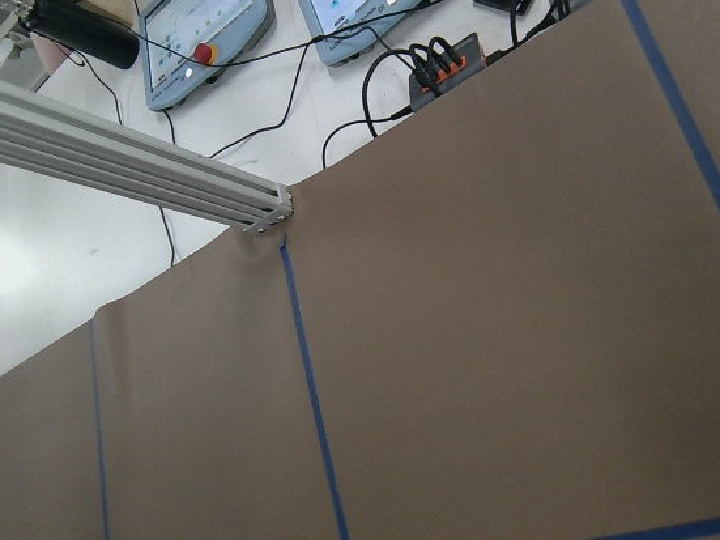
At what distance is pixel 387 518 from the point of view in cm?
53.8

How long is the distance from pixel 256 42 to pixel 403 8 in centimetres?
29.5

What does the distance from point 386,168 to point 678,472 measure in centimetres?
35.9

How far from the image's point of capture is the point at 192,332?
2.442 ft

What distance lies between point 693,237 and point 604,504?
199 mm

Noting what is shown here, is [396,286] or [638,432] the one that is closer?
[638,432]

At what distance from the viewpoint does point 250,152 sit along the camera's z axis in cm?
89.2

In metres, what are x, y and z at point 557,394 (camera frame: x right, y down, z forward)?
(0.151, 0.095, 0.463)

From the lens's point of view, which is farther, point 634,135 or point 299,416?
point 299,416

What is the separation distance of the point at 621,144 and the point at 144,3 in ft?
3.24

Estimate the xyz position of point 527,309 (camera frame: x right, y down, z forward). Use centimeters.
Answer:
(13.5, 3.2, 48.8)

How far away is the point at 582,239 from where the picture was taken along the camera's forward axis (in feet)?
1.54

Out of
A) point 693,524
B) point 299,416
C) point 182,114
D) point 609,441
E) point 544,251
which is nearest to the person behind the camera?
point 693,524

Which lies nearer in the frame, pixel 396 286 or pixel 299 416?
pixel 396 286

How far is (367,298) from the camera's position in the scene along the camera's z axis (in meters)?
0.59

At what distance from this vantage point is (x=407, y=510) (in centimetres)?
52.7

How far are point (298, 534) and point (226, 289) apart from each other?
0.929 feet

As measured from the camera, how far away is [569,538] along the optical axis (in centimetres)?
44.1

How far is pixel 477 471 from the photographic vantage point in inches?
19.39

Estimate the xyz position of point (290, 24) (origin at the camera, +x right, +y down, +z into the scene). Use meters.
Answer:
(-0.101, -0.358, 0.878)

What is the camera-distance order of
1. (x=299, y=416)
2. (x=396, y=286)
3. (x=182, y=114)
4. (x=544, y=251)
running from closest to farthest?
1. (x=544, y=251)
2. (x=396, y=286)
3. (x=299, y=416)
4. (x=182, y=114)

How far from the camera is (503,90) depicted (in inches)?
20.87

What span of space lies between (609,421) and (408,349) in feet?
0.60
